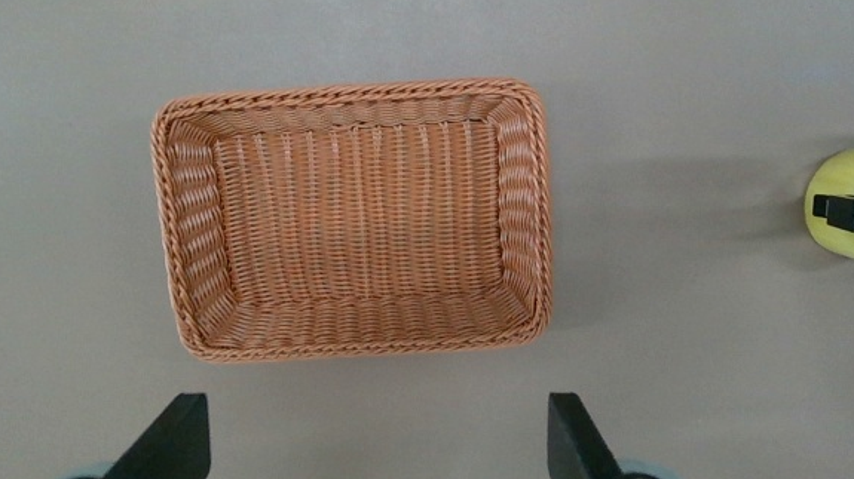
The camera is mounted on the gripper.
Q1. For the orange-brown basket @ (354, 94), is its width over 10cm?
A1. yes

Q2. Please report the distance between the lens and the tape @ (845, 199). Measure in cm.
A2. 51.3

Q3. How far away from the viewer does the orange-brown basket @ (354, 94) sit, in cm?
A3. 49.3

